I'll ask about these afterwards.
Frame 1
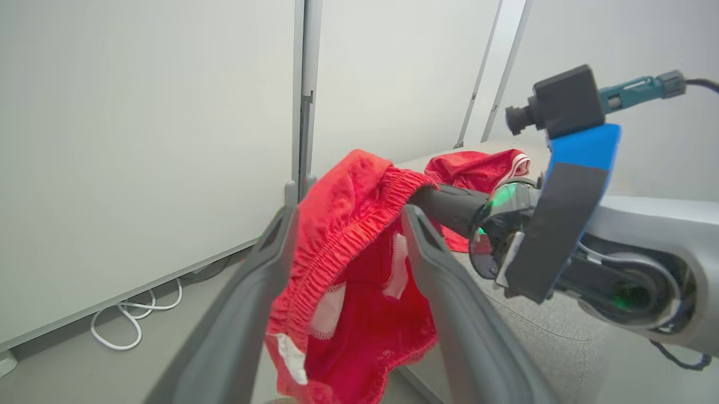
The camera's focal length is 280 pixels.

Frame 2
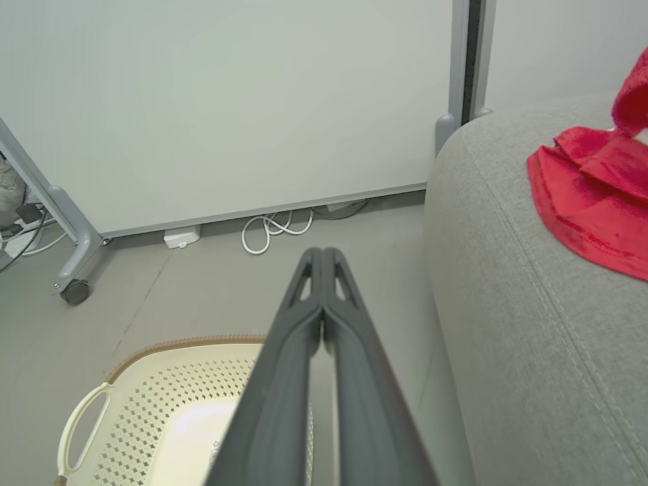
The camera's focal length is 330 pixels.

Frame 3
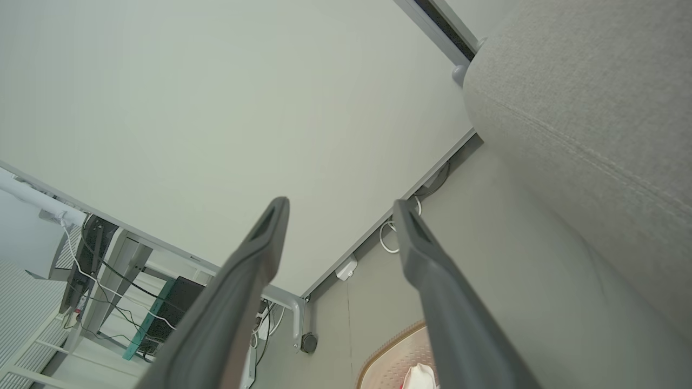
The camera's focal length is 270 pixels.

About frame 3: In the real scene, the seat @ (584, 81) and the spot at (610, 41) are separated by 3.6 centimeters, point to point.
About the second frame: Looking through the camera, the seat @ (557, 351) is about 20.0 centimeters away.
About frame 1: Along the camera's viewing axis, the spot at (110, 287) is 57.3 centimeters out.
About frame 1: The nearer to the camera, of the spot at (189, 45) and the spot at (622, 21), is the spot at (189, 45).
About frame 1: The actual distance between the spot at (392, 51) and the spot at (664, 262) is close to 92.6 centimeters.
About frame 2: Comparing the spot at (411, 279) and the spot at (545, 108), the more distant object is the spot at (411, 279).
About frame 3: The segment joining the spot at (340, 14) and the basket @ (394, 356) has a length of 71.6 centimeters.
